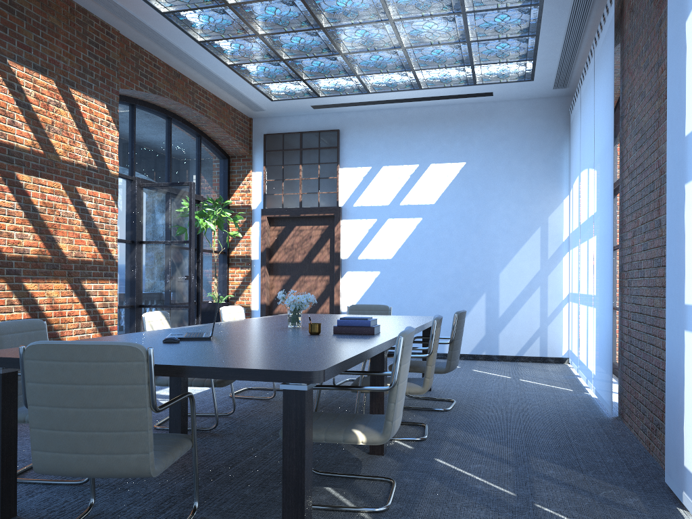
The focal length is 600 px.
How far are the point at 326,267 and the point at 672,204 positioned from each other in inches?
276

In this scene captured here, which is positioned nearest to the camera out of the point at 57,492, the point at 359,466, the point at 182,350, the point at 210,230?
the point at 182,350

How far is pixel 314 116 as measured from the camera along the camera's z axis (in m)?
9.99

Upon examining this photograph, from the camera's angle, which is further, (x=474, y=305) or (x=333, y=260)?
(x=333, y=260)

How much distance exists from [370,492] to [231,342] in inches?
45.7

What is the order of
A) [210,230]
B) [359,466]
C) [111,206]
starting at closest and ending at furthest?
[359,466] → [111,206] → [210,230]

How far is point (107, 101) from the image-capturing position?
258 inches

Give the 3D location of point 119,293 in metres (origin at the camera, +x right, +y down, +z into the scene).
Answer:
(-2.85, 0.13, 7.54)

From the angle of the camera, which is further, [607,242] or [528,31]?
[528,31]

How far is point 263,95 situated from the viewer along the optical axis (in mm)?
9024

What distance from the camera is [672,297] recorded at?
3313mm

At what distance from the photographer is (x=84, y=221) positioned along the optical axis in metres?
6.22

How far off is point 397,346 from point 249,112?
7.80 meters

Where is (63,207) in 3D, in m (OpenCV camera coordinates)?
(-2.79, -0.75, 5.92)

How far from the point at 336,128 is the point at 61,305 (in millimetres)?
5532

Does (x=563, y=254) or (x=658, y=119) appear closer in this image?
(x=658, y=119)

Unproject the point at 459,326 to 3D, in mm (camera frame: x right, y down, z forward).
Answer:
(1052, 394, 5532)

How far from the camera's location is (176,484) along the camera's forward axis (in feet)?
11.3

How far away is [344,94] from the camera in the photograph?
8.99 meters

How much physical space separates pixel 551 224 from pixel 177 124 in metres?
5.76

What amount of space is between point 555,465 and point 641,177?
2.22m

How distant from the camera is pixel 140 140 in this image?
7960 millimetres

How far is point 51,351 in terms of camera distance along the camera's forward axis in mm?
2381
